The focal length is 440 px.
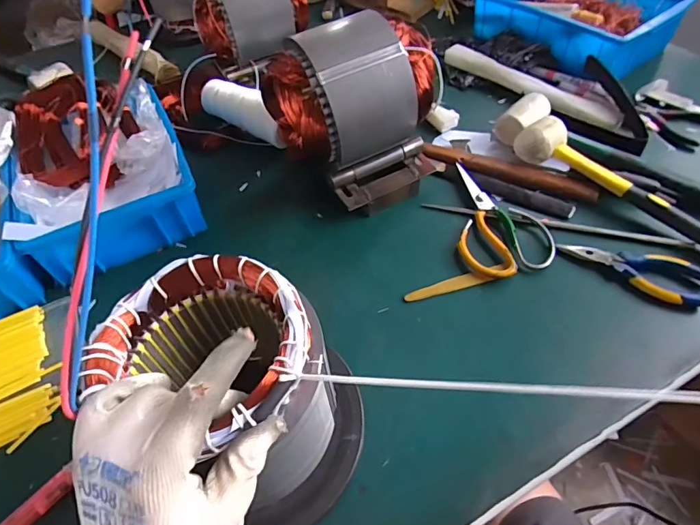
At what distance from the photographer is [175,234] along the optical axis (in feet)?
1.858

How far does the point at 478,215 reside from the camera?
1.818 ft

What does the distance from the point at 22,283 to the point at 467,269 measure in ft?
1.663

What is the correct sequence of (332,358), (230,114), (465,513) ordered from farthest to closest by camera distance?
(230,114) → (332,358) → (465,513)

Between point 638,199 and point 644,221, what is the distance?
0.028 m

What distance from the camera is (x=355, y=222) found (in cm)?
57.1

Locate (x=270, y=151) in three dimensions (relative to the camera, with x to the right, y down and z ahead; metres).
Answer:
(-0.121, -0.170, 0.679)

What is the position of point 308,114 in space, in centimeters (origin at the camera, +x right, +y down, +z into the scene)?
(-4.5, -15.9, 47.6)

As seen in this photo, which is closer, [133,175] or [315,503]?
[315,503]

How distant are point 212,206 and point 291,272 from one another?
187 mm

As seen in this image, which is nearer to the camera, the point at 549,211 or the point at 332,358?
the point at 332,358

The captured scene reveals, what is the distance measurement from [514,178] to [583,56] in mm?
284

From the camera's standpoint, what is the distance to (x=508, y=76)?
0.709 meters

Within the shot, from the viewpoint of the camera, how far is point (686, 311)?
1.532 ft

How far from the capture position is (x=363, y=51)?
467mm

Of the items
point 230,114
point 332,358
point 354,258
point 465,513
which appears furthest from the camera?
point 230,114

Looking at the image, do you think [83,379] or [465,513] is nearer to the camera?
[83,379]

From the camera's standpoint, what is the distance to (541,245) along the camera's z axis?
0.523 metres

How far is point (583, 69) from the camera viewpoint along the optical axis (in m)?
0.709

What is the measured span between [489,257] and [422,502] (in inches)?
10.77

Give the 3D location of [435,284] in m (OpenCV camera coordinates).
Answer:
(0.097, 0.025, 0.502)

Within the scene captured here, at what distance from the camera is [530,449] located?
398 mm

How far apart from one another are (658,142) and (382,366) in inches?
20.87
